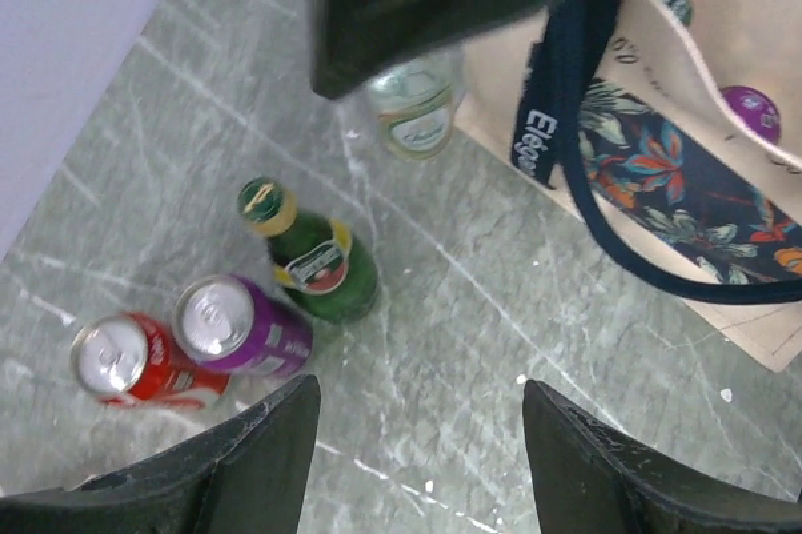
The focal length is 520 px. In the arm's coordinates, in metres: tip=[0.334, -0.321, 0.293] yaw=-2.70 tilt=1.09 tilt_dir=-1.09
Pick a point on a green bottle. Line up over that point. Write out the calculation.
Green bottle: at (320, 260)
Spot straight below the gripper: (458, 420)
Error right in the picture ≈ -0.080 m
Error up in the picture ≈ 0.092 m
Picture right, in the arm's axes = (cos(yaw), sin(yaw)) = (cos(-2.70), sin(-2.70)) = (-0.904, -0.427)
Picture up, in the arm's axes = (-sin(yaw), cos(yaw)) = (0.427, -0.904)
Move = error right × picture right + error up × picture up = -0.080 × (-0.904, -0.427) + 0.092 × (0.427, -0.904) = (0.112, -0.049) m
Goal = tip + move = (0.334, -0.321) + (0.112, -0.049) = (0.446, -0.370) m
Distance to move = √(0.112² + (-0.049)²) = 0.122 m
Lined up before moving (within 0.02 m)? 0.122 ≥ 0.02, so no
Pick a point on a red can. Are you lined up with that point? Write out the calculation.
Red can: at (127, 362)
Spot straight below the gripper: (458, 420)
Error right in the picture ≈ -0.211 m
Error up in the picture ≈ 0.032 m
Picture right, in the arm's axes = (cos(yaw), sin(yaw)) = (cos(-2.70), sin(-2.70)) = (-0.904, -0.427)
Picture up, in the arm's axes = (-sin(yaw), cos(yaw)) = (0.427, -0.904)
Move = error right × picture right + error up × picture up = -0.211 × (-0.904, -0.427) + 0.032 × (0.427, -0.904) = (0.204, 0.061) m
Goal = tip + move = (0.334, -0.321) + (0.204, 0.061) = (0.538, -0.260) m
Distance to move = √(0.204² + 0.061²) = 0.213 m
Lined up (within 0.02 m)? 0.213 ≥ 0.02, so no
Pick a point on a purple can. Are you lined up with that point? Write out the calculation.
Purple can: at (240, 326)
Spot straight below the gripper: (458, 420)
Error right in the picture ≈ -0.135 m
Error up in the picture ≈ 0.054 m
Picture right, in the arm's axes = (cos(yaw), sin(yaw)) = (cos(-2.70), sin(-2.70)) = (-0.904, -0.427)
Picture up, in the arm's axes = (-sin(yaw), cos(yaw)) = (0.427, -0.904)
Move = error right × picture right + error up × picture up = -0.135 × (-0.904, -0.427) + 0.054 × (0.427, -0.904) = (0.145, 0.009) m
Goal = tip + move = (0.334, -0.321) + (0.145, 0.009) = (0.479, -0.312) m
Distance to move = √(0.145² + 0.009²) = 0.145 m
Lined up (within 0.02 m)? 0.145 ≥ 0.02, so no
